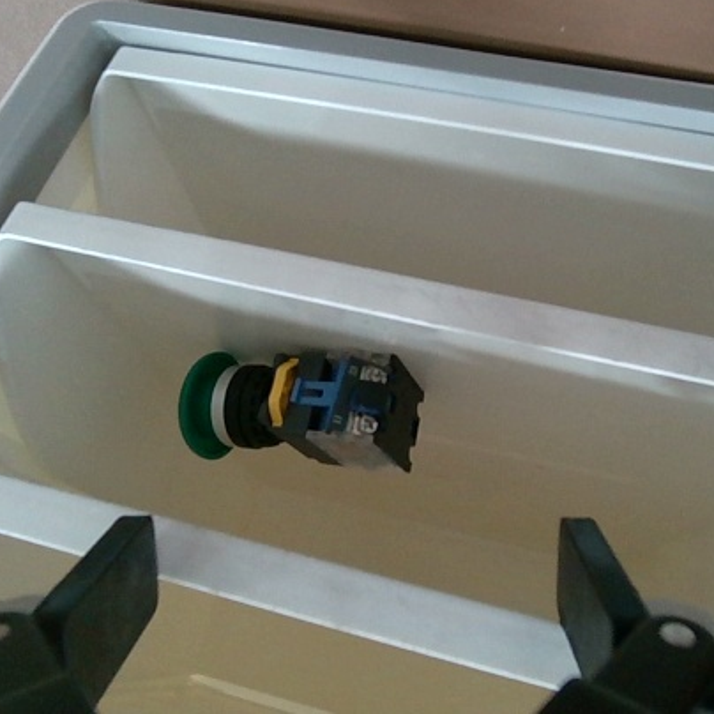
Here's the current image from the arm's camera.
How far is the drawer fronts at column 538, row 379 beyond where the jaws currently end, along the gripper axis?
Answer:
2.5 cm
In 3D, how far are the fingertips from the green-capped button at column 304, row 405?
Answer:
6.2 cm
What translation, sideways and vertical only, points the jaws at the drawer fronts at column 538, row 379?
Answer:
Right 4.7 cm / up 3.8 cm
